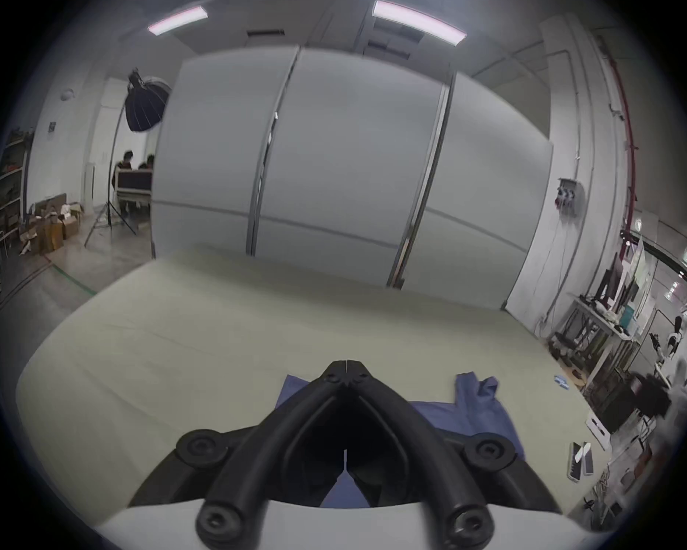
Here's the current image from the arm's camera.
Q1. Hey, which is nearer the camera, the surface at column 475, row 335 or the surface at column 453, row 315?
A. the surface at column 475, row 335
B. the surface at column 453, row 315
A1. A.

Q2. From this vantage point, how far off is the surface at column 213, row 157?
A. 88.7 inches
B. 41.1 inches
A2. B.

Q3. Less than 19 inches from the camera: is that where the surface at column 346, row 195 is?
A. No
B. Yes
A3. A.

